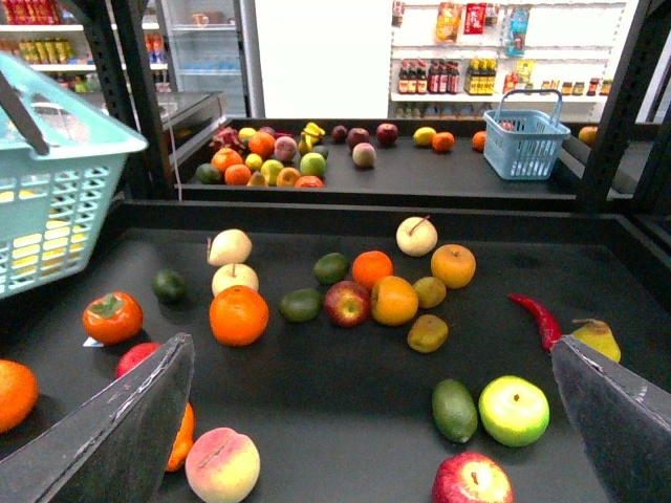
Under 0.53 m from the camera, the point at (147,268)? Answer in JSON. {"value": false}
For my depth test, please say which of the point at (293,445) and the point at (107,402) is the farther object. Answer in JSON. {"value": "point at (293,445)"}
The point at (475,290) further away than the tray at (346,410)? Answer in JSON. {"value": true}
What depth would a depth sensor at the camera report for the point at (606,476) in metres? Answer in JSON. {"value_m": 0.085}
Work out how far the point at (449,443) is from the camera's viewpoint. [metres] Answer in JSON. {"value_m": 0.554}
